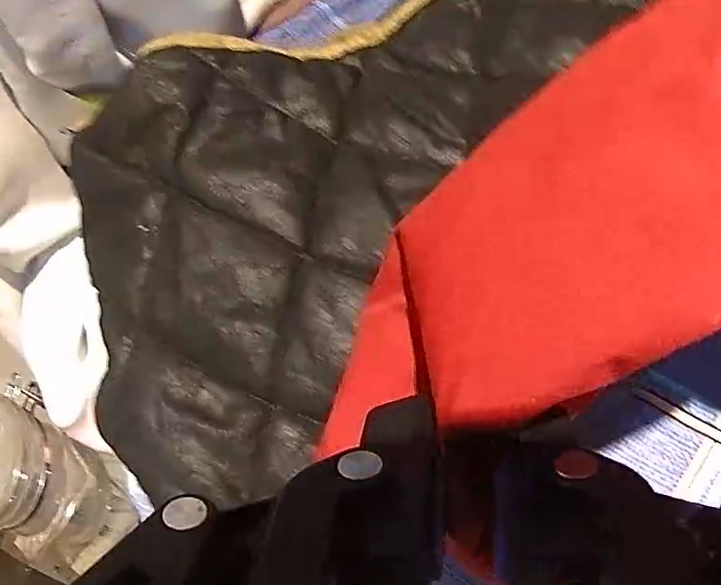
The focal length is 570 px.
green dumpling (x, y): Not visible
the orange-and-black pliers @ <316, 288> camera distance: No orange-and-black pliers in this image
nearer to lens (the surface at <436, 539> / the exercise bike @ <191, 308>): Not found
cloth (x, y): <713, 455>
pixel of the black quilted garment: <285, 195>
